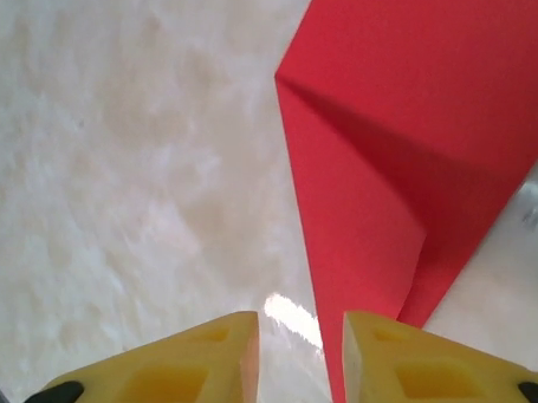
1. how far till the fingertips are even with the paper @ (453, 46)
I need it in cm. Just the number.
8.2
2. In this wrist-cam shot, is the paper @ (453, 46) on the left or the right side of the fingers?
right
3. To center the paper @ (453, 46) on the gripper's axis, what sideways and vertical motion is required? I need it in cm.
5.0 to the right; 3.9 up
